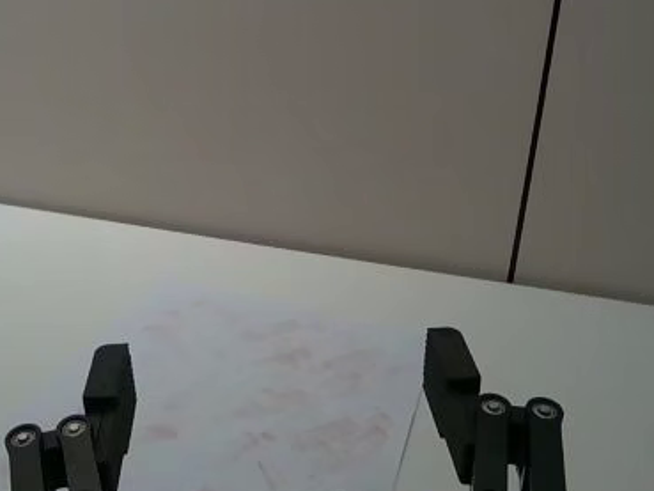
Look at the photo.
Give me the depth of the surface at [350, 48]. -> Looks like 49.6 cm.
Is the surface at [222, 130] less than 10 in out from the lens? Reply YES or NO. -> NO.
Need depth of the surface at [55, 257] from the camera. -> The camera is 53.3 cm from the surface at [55, 257].
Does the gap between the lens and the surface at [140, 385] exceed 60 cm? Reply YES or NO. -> NO.
